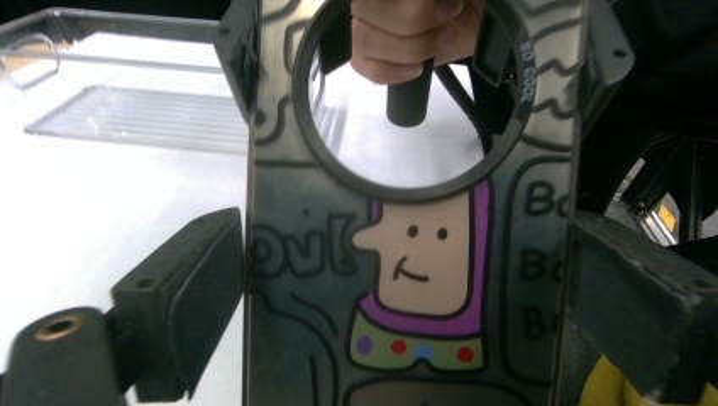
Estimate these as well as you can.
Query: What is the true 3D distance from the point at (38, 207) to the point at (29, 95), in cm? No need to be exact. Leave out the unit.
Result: 13
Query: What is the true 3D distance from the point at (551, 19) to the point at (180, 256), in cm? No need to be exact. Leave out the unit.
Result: 10
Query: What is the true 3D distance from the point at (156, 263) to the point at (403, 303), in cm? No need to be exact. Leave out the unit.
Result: 5
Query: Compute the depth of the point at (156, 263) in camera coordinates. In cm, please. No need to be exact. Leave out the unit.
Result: 7
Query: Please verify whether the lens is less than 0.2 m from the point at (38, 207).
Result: no
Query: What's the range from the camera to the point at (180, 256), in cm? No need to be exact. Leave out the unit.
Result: 7
